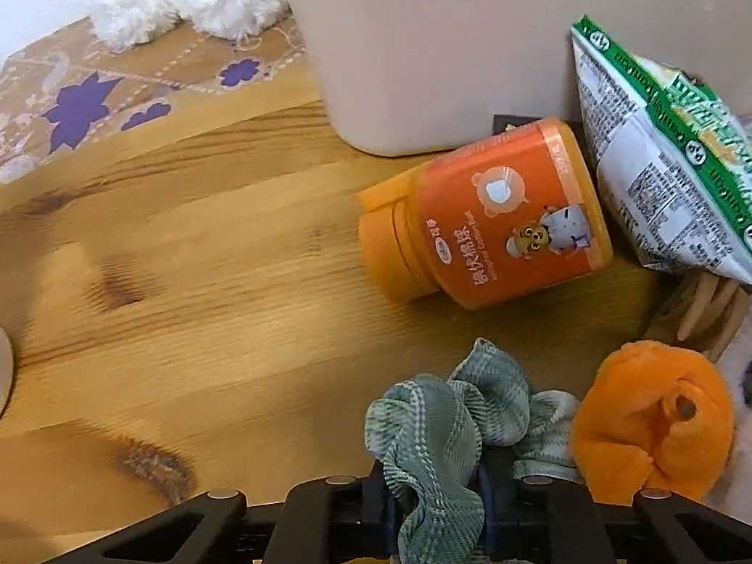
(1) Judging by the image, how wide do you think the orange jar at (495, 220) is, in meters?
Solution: 0.050m
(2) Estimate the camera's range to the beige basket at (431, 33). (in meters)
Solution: 0.160m
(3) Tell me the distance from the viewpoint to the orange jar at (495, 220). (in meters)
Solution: 0.162m
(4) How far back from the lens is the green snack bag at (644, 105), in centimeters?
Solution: 14.5cm
